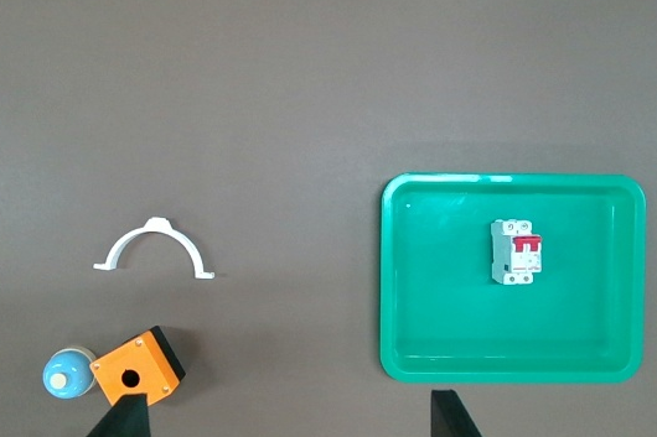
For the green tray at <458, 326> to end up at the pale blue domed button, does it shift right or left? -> left
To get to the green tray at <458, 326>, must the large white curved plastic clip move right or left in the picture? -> right
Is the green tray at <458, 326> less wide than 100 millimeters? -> no
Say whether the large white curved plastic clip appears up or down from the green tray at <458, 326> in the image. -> up
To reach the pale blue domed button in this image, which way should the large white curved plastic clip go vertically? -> down
